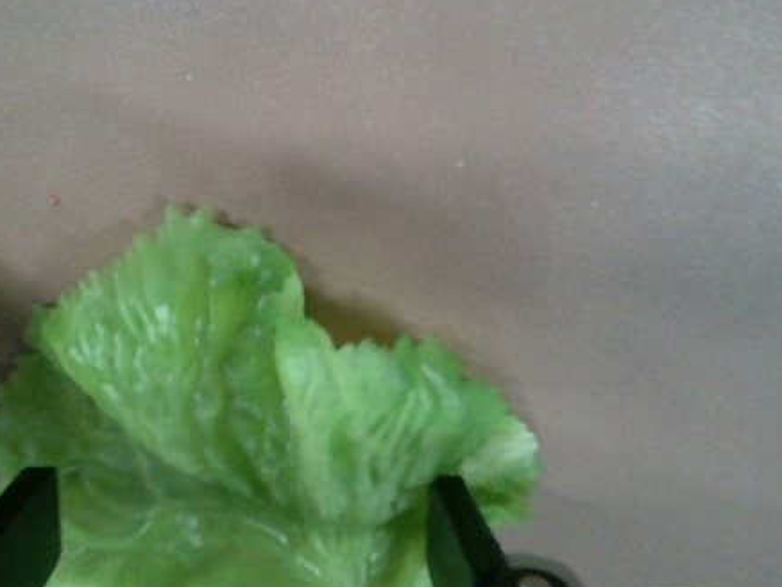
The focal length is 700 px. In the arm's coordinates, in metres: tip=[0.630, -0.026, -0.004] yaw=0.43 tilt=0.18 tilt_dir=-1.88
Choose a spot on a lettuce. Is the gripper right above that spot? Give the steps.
Lettuce: at (255, 471)
Going straight down, the gripper lands at: (248, 492)
Error right in the picture: about 0.005 m
Error up in the picture: about 0.021 m
Picture right, in the arm's axes = (cos(yaw), sin(yaw)) = (cos(0.43), sin(0.43)) = (0.909, 0.417)
Picture up, in the arm's axes = (-sin(yaw), cos(yaw)) = (-0.417, 0.909)
Move = error right * picture right + error up * picture up = 0.005 * (0.909, 0.417) + 0.021 * (-0.417, 0.909) = (-0.004, 0.021) m
New position = tip + move = (0.630, -0.026) + (-0.004, 0.021) = (0.626, -0.005) m
Distance to move = sqrt((-0.004)^2 + 0.021^2) = 0.021 m
Lined up (within 0.02 m)? 0.021 >= 0.02, so no
